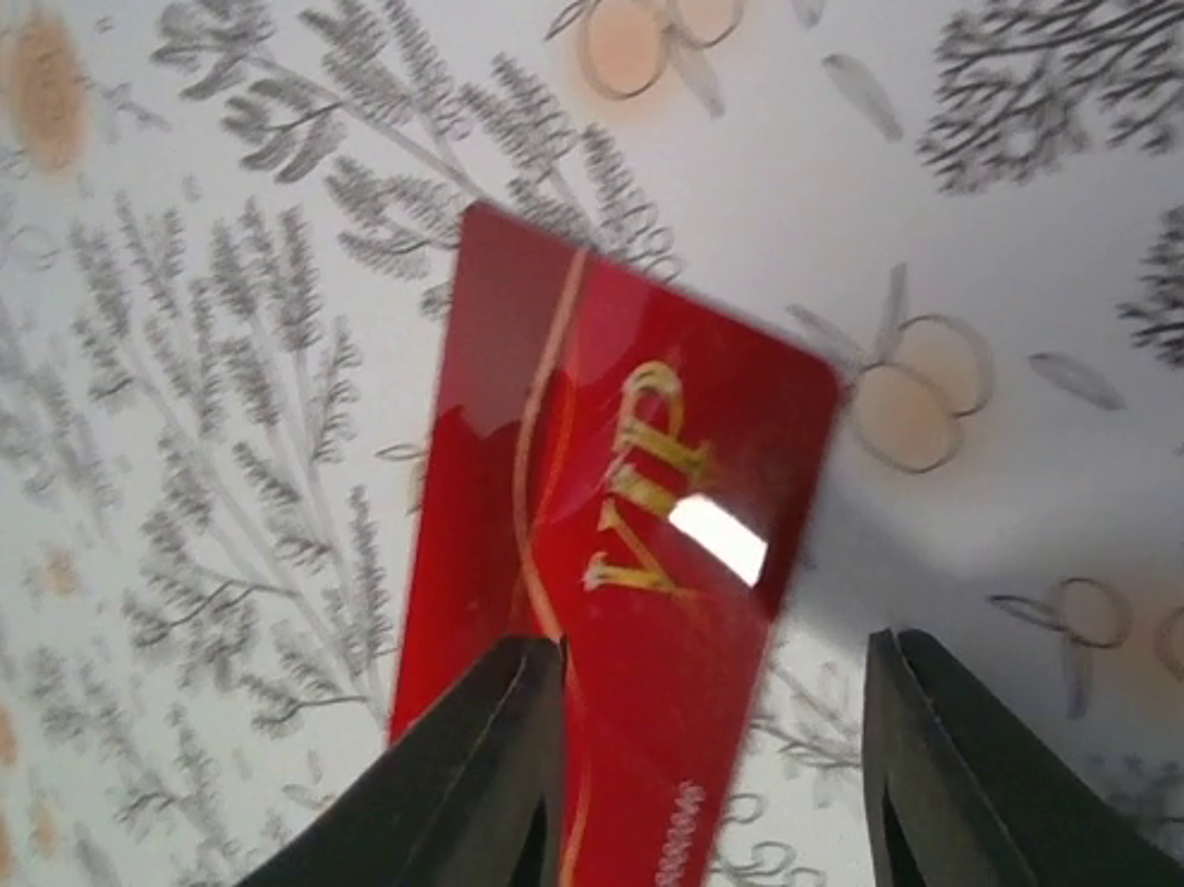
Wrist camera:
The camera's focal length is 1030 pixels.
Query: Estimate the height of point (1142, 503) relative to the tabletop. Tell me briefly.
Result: It's 0.000 metres up.
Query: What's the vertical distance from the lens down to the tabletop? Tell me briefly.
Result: It's 0.084 metres up.
